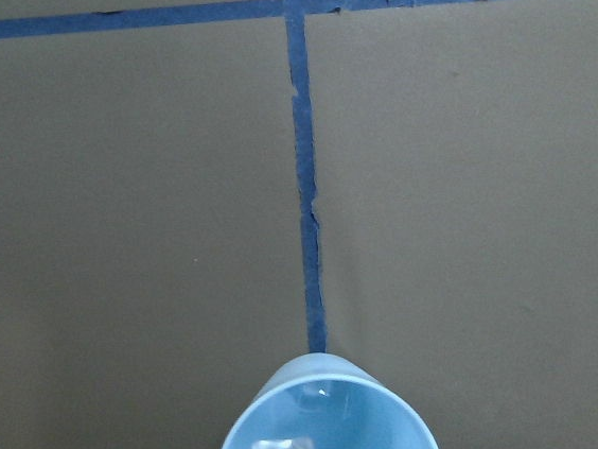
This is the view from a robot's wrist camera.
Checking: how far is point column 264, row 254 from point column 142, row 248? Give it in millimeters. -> 62 millimeters.
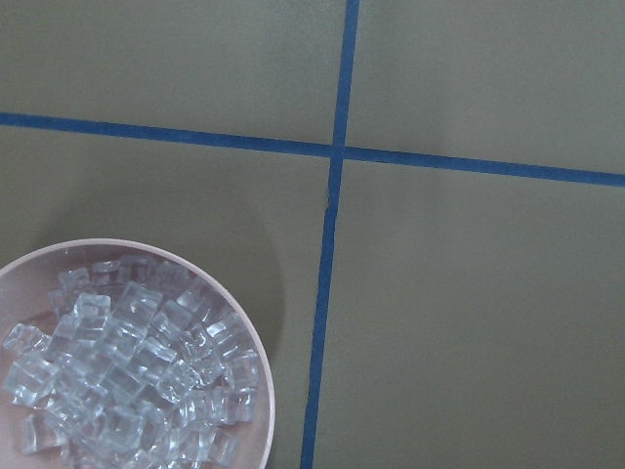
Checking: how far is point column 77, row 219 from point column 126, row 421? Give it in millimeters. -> 159 millimeters.
